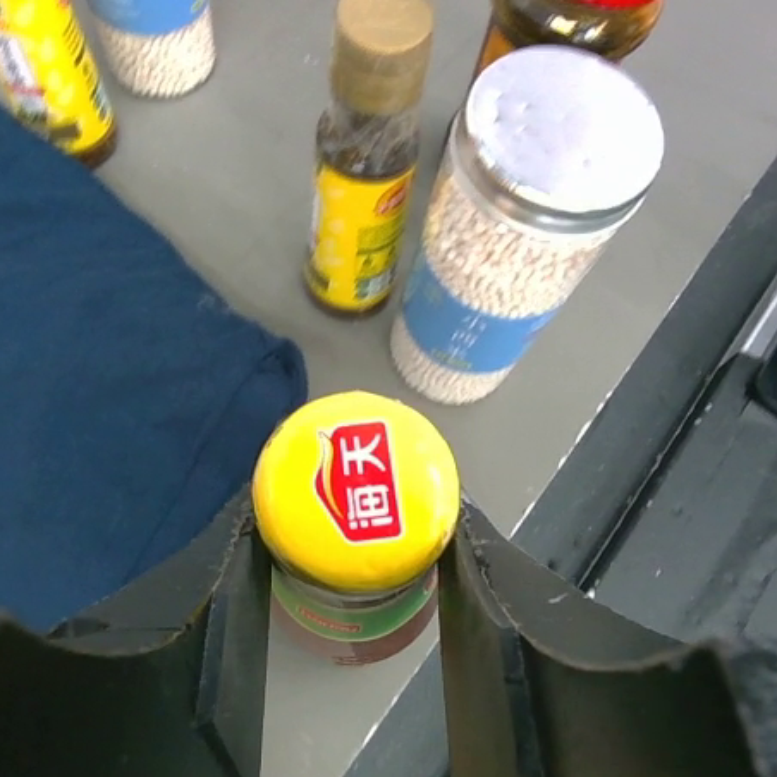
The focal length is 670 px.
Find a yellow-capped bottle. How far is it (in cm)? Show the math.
Location: (356, 490)
Edges: (258, 527), (454, 527)
Span in the image = 454 - 258 = 196 px
Actual span ≈ 3.2 cm
Distance = focal length · actual span / span in the image = 670 · 3.2 / 196 = 10.9 cm
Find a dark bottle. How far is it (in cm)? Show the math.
Location: (368, 129)
Edges: (316, 149), (415, 160)
Span in the image = √((415 - 316)² + (160 - 149)²) = 100 px
Actual span ≈ 3.4 cm
Distance = focal length · actual span / span in the image = 670 · 3.4 / 100 = 22.8 cm
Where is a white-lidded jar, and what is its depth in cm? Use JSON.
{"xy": [556, 146], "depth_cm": 18.1}
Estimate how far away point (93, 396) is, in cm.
25.1
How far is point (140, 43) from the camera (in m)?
0.327
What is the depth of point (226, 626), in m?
0.090
